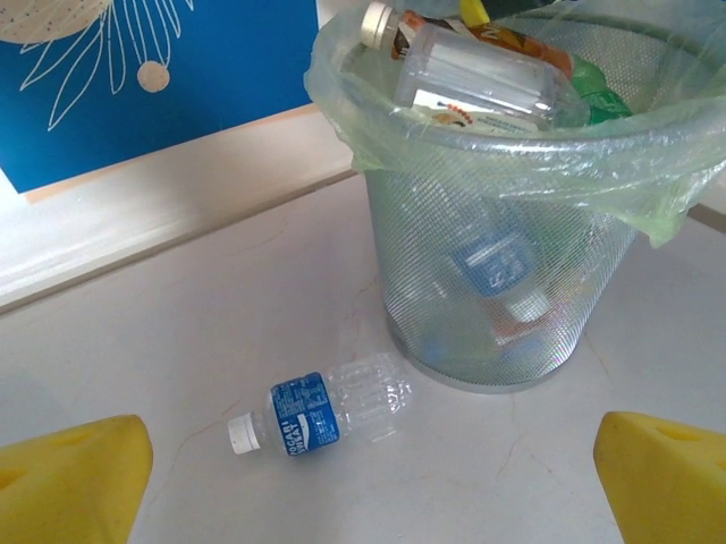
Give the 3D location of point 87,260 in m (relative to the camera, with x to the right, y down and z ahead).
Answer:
(-0.376, -0.015, 0.604)

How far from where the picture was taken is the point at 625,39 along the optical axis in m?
0.373

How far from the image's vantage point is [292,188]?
0.723 meters

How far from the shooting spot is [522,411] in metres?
0.424

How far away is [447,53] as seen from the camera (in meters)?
0.262

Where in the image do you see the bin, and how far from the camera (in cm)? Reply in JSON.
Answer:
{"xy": [420, 261], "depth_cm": 35.4}

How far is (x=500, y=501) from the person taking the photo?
366 mm

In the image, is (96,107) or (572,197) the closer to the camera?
(572,197)

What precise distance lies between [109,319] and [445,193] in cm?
45.2

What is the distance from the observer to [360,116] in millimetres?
294

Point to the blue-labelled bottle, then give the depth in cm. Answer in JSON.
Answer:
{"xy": [323, 410], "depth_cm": 36.8}

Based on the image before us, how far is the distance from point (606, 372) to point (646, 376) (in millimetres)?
38

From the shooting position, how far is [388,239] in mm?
381

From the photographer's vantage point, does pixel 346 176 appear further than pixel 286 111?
Yes

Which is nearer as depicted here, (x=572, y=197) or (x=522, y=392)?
(x=572, y=197)

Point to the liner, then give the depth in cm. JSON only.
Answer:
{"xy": [635, 181], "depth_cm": 24.3}

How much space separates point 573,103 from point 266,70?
45.3cm

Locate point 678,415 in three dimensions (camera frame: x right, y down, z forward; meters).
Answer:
(0.295, 0.135, 0.412)

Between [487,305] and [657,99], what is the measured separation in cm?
21.6

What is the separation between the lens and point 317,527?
1.174 ft
